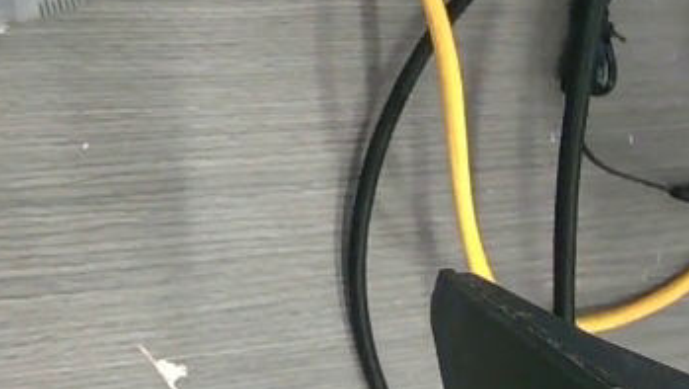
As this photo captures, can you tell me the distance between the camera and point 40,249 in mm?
268

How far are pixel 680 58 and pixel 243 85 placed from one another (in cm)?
17.7

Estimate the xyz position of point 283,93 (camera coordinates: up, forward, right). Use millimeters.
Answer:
(35, 295, -22)

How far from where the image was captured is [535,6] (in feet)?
1.080

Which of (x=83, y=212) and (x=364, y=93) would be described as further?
(x=364, y=93)

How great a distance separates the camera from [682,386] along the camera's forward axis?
99 mm

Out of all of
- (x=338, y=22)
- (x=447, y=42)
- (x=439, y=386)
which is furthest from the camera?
(x=439, y=386)

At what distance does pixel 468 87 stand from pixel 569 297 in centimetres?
8.4

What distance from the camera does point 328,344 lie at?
12.26 inches

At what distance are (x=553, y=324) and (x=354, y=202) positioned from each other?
0.613 feet

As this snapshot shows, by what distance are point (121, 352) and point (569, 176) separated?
0.511ft

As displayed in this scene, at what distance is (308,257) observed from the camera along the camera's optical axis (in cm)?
30.5

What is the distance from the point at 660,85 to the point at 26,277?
0.250 metres

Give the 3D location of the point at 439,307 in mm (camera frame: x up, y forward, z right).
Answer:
(-20, 153, 16)

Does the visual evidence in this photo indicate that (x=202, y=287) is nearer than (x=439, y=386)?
Yes

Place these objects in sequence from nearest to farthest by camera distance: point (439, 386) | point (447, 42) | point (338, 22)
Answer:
point (447, 42), point (338, 22), point (439, 386)

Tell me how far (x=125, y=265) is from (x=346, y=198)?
0.082 m

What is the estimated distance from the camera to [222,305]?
0.966 feet

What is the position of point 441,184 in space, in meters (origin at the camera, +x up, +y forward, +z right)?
(0.004, 0.322, 0.034)

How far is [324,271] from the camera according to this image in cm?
30.8

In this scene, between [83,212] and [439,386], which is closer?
[83,212]

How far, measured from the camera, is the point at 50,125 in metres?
0.265

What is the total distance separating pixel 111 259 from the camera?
277mm
